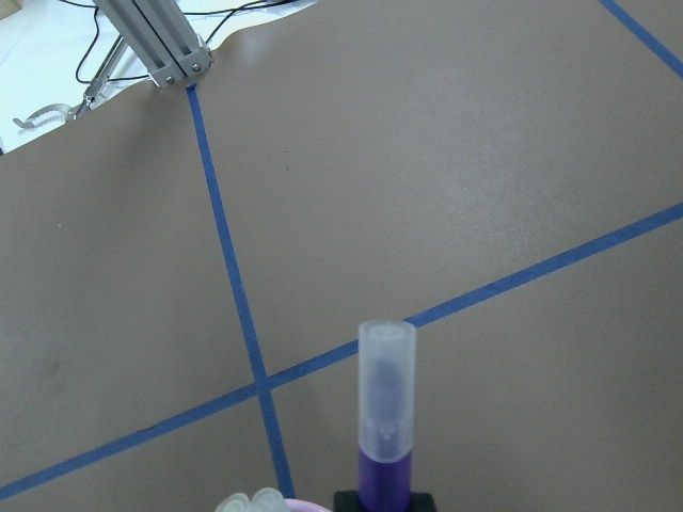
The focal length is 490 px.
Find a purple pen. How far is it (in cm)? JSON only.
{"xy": [385, 341], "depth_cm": 15.2}
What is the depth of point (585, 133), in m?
0.387
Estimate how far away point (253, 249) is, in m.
0.426
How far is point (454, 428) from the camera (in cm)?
31.5
